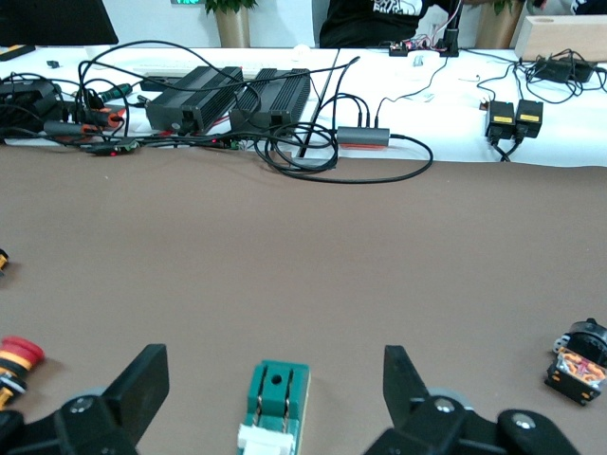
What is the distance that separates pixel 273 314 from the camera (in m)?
0.398

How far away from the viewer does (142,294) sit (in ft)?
1.395

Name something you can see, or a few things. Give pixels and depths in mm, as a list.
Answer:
- load switch (275,404): 280 mm

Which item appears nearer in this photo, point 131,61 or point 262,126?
point 262,126

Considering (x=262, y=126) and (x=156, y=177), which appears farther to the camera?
(x=262, y=126)

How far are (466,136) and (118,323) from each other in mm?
653

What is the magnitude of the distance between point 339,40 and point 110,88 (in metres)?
0.941

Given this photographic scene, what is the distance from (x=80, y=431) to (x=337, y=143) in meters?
0.600

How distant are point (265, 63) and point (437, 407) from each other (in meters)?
1.100

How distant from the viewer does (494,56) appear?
1.045 meters

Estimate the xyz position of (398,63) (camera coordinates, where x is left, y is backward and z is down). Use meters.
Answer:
(-0.263, -1.038, -0.479)

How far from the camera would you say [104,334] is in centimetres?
38.7

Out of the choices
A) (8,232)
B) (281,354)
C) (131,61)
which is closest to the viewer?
(281,354)

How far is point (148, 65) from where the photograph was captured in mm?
1100

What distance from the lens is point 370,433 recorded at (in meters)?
0.302

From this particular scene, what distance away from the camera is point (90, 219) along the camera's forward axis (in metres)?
0.538

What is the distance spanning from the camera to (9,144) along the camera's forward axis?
734 millimetres

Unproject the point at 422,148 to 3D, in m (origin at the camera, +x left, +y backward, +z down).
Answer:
(-0.205, -0.647, -0.147)
